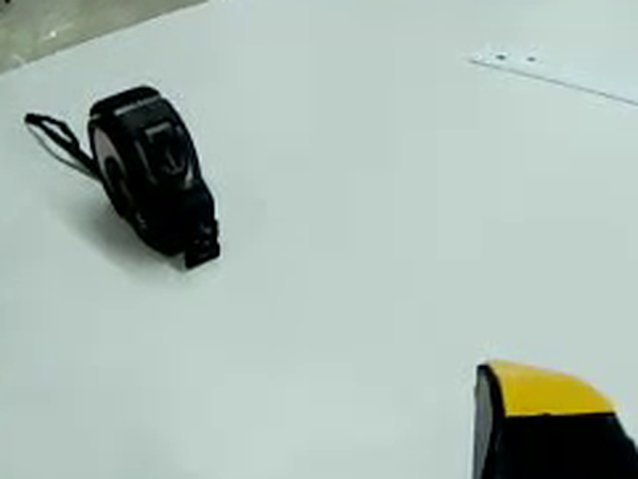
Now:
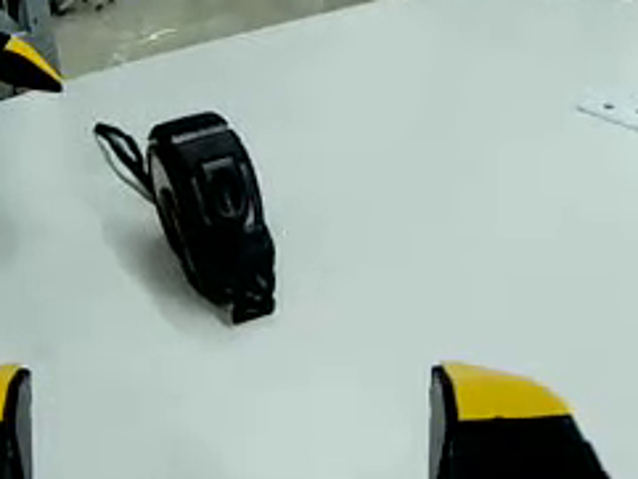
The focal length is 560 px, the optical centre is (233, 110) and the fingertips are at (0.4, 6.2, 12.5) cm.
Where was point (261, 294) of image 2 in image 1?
[207, 240]
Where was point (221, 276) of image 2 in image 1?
[168, 230]
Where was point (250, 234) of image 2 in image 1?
[190, 189]
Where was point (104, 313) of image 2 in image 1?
[65, 276]
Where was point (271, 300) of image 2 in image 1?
[216, 245]
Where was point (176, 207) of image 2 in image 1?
[122, 172]
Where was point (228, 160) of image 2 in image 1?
[166, 124]
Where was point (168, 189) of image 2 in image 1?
[112, 157]
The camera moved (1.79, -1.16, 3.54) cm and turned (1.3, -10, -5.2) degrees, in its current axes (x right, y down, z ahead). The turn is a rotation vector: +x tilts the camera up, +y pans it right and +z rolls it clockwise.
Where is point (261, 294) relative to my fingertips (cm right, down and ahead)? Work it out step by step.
Same point in image 1: (207, 240)
Lens distortion: too large to triangulate
Depth by eye ≈ 27.6 cm
Right of the camera ≈ 1.5 cm
Down from the camera ≈ 9.4 cm
From the fingertips = (right, down, depth) - fingertips = (1.5, 9.4, 27.6) - (0.4, 6.2, 12.5) = (1.1, 3.2, 15.1) cm
Would the fingertips close on that exact spot? no
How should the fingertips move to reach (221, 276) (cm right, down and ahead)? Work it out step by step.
Same point in image 1: (168, 230)
Lens distortion: too large to triangulate
Depth by eye ≈ 27.6 cm
Right of the camera ≈ -0.6 cm
Down from the camera ≈ 8.4 cm
From the fingertips = (right, down, depth) - fingertips = (-0.6, 8.4, 27.6) - (0.4, 6.2, 12.5) = (-1.0, 2.2, 15.1) cm
Would the fingertips close on that exact spot? no
